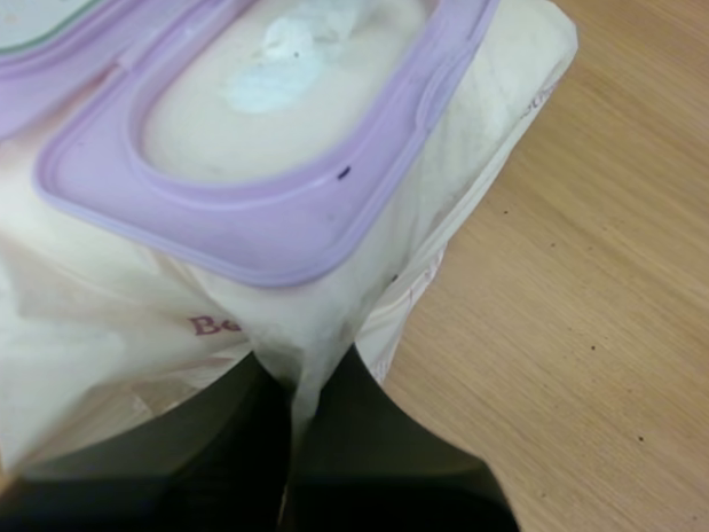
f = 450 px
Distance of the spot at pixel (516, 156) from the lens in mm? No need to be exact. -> It's about 198 millimetres away.
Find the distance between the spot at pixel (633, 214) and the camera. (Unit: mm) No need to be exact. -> I'd estimate 195 millimetres.
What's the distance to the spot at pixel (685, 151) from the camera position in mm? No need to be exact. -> Approximately 218 millimetres.
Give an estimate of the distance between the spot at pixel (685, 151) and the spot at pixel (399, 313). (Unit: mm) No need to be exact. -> Best guess: 177 millimetres.
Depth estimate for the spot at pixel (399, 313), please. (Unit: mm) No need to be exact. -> Approximately 159 millimetres.
